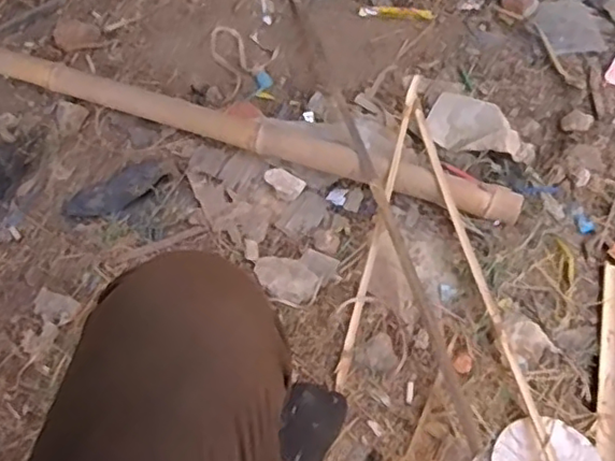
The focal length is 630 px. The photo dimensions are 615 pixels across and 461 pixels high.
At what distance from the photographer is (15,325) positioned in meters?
0.861

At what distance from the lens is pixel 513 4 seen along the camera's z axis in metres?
1.204

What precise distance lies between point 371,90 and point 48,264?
24.26 inches

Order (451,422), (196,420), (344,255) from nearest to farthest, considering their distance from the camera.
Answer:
(196,420) < (451,422) < (344,255)

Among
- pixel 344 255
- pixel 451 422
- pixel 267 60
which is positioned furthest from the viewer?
pixel 267 60

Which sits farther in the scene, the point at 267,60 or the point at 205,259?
the point at 267,60

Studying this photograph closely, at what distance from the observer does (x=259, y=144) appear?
3.244 feet

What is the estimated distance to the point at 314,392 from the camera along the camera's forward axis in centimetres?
81.1

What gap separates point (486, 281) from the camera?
0.909 m

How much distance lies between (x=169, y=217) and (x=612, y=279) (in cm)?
65.0

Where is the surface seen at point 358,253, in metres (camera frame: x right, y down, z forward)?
(0.076, 0.033, 0.952)

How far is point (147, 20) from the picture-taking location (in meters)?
1.186

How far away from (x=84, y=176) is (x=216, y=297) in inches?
27.26

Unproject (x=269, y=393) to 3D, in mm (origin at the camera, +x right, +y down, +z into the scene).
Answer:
(-24, 101, 394)

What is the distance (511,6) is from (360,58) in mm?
315

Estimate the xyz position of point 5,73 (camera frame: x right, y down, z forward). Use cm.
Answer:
(-54.9, -28.6, 108.8)

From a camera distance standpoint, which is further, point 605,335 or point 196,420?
point 605,335

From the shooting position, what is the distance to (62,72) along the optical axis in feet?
3.430

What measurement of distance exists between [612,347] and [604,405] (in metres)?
0.083

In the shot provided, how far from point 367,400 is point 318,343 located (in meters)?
0.097

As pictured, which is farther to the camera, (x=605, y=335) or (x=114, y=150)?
(x=114, y=150)

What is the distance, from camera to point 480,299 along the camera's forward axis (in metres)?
0.892

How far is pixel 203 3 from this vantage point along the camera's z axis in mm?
1199
